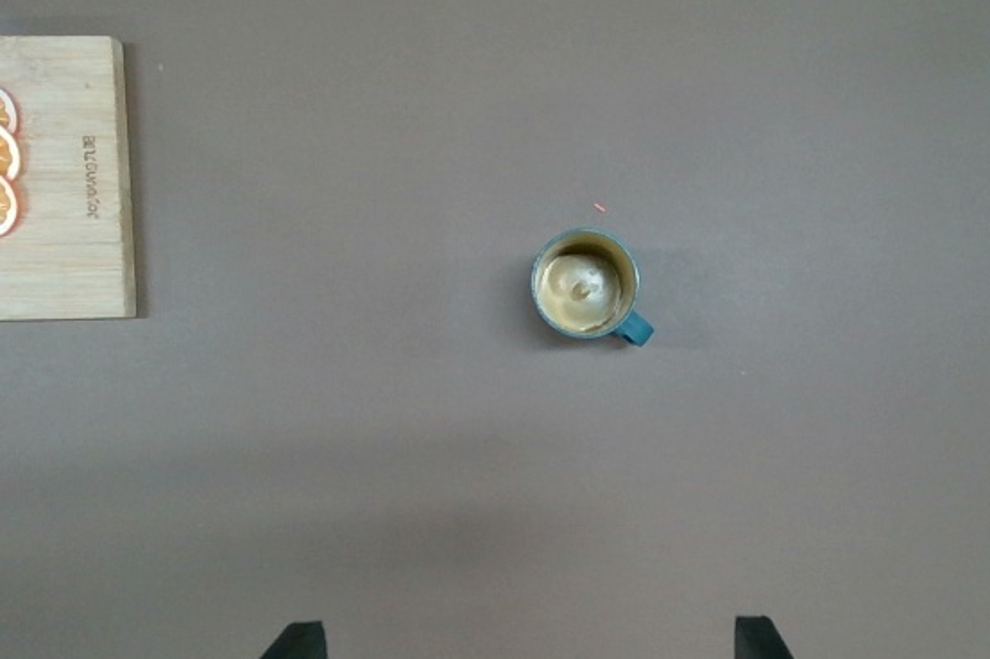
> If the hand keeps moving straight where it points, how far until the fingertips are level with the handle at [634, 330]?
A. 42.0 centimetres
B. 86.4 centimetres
A
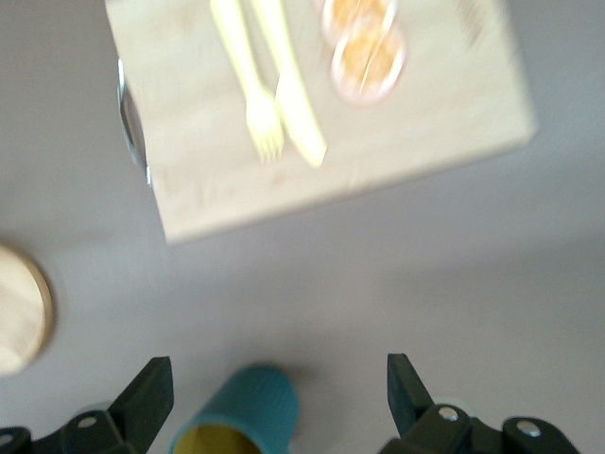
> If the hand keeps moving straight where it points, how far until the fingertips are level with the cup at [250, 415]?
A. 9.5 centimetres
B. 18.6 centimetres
A
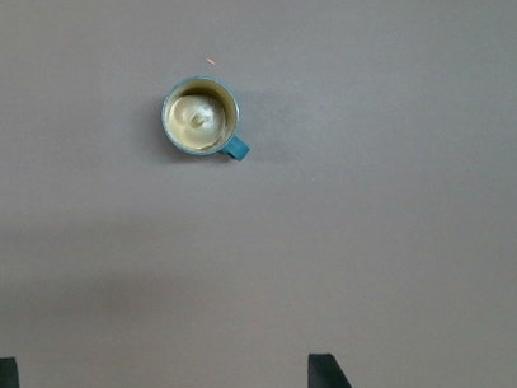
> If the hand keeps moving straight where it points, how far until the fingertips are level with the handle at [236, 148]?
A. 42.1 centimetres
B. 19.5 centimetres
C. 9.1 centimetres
A
